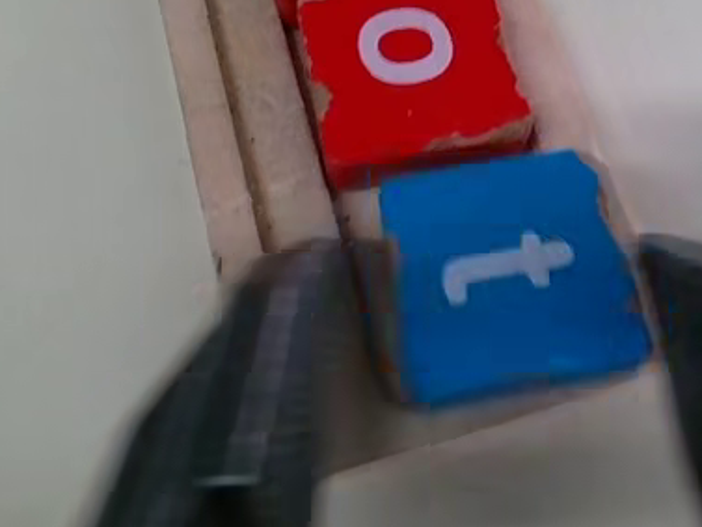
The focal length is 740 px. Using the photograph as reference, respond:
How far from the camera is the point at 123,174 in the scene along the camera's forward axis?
115 mm

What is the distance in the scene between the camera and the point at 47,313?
109mm

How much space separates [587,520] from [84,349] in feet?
0.23

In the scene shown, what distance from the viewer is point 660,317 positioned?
9.2 cm

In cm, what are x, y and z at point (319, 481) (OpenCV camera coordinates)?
(-0.3, 2.5, 8.6)

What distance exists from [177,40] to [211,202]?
2.9cm

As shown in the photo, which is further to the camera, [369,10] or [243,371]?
[369,10]

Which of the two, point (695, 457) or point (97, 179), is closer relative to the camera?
point (695, 457)

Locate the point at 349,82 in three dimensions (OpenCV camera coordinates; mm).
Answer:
(0, -26, 106)

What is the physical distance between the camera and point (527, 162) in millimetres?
102

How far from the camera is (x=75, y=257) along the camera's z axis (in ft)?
0.36

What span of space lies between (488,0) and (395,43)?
1.6 centimetres

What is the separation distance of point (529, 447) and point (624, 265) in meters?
0.03

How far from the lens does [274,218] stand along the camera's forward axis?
4.25 inches

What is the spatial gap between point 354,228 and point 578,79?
46mm

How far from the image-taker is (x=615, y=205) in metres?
0.10

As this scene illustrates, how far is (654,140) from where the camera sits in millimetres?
112

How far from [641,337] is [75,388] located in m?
0.08

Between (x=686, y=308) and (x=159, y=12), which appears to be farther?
(x=159, y=12)

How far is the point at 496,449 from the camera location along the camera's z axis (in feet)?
0.32

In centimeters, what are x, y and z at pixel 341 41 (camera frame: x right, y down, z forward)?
(-0.1, -3.3, 10.8)
